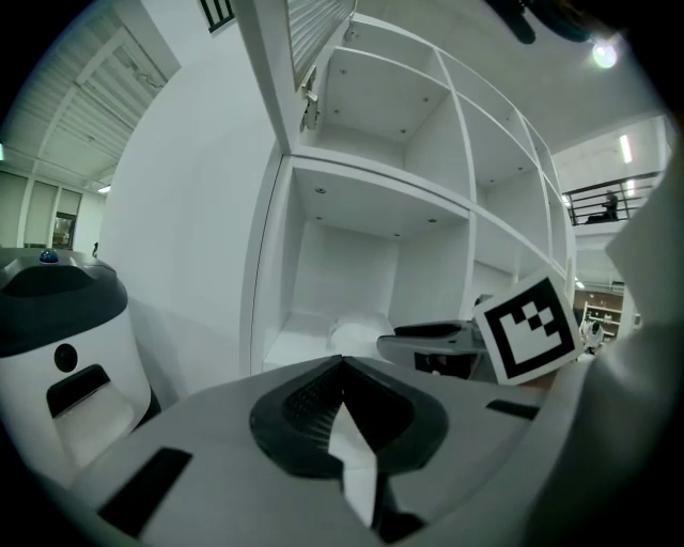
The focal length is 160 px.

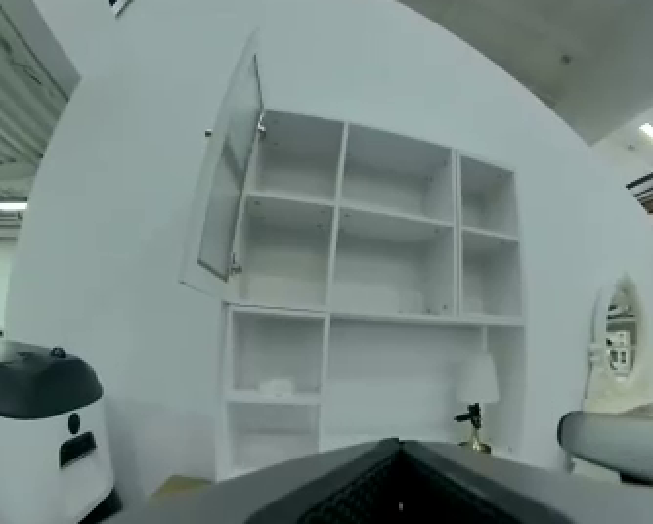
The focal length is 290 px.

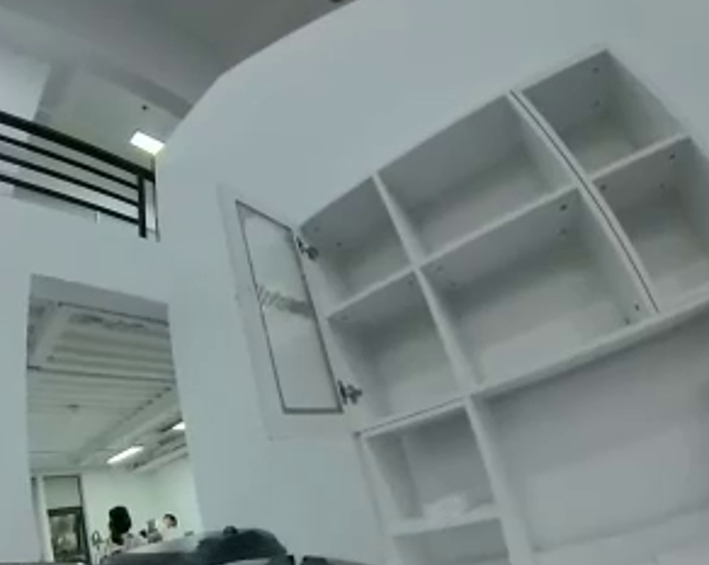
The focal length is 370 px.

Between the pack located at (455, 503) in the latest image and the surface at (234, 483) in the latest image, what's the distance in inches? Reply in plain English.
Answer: Roughly 41.6 inches.
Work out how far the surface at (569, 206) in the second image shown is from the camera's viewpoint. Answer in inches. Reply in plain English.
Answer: Around 53.6 inches.
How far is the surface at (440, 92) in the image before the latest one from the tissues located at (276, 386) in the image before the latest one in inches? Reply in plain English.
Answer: Roughly 62.8 inches in a straight line.
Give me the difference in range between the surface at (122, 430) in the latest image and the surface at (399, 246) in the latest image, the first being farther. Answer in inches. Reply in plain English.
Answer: About 105.9 inches.
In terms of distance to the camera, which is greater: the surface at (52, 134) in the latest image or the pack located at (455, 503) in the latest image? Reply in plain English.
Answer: My answer is the surface at (52, 134) in the latest image.
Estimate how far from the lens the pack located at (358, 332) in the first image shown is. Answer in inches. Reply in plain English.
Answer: It's roughly 9.0 inches from the lens.
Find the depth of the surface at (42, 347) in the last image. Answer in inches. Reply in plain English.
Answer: Depth: 79.9 inches.
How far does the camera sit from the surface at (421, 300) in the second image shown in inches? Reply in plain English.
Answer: That's 44.9 inches.
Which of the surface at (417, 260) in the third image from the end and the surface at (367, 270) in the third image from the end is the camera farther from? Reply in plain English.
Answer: The surface at (367, 270) in the third image from the end is more distant.
